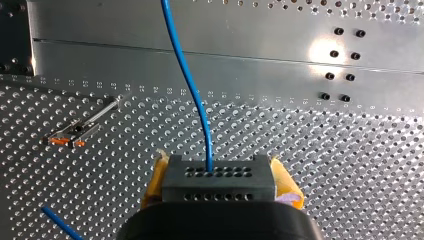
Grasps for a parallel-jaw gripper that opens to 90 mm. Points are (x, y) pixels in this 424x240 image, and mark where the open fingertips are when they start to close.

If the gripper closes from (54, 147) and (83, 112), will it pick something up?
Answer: Yes

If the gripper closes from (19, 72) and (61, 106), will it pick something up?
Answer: No

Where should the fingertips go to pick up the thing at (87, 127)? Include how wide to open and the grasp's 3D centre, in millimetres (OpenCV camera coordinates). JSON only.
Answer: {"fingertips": [[54, 115], [91, 148]], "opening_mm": 50, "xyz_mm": [-147, 4, 317]}

